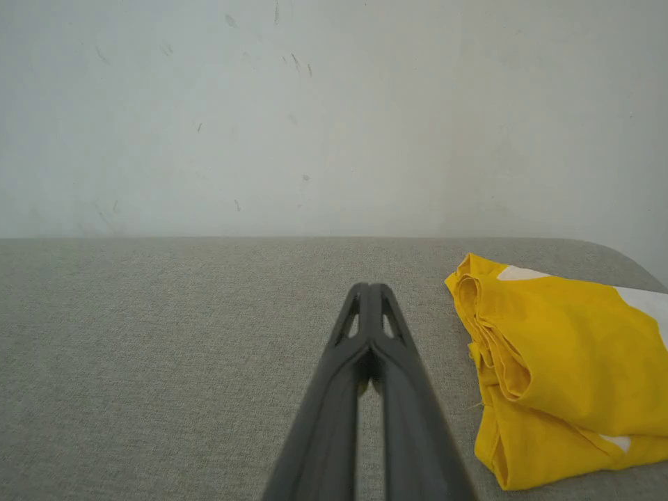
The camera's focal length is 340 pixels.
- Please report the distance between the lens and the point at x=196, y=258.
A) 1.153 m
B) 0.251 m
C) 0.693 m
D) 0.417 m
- D
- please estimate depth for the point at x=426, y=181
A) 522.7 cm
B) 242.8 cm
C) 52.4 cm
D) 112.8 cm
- C
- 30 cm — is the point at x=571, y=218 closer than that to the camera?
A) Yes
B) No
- B
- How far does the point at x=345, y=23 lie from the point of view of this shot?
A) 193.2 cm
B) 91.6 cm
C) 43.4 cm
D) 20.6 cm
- C
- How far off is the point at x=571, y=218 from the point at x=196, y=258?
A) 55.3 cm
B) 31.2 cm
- A
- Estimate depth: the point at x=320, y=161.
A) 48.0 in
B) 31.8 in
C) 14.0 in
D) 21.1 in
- D
